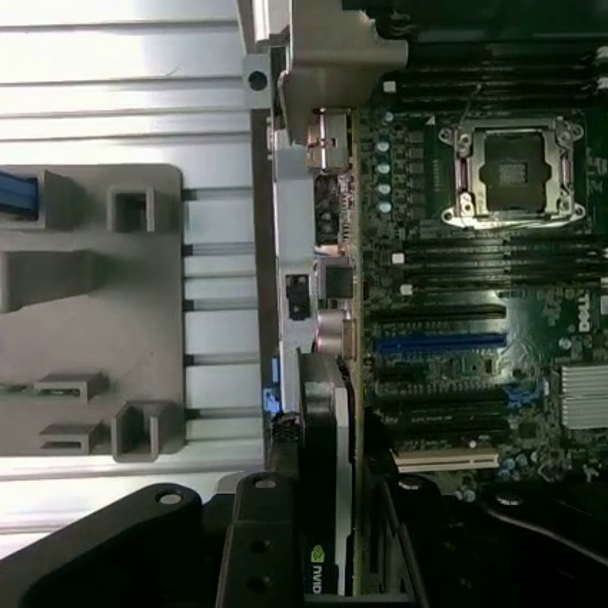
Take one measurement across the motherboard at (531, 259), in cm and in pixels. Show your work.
Actual size ~ 29.5 cm
Edges: (529, 476), (534, 55)
Size in pixels = sqrt((534 - 529)**2 + (476 - 55)**2) = 421 px
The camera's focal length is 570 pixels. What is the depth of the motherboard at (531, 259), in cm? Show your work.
Distance = focal length * actual size / size in pixels = 570 * 29.5 / 421 = 39.9 cm
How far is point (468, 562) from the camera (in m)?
0.080
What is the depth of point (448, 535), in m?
0.088
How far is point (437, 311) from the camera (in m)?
0.392
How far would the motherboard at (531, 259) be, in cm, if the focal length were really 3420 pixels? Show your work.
Distance = focal length * actual size / size in pixels = 3420 * 29.5 / 421 = 239.6 cm
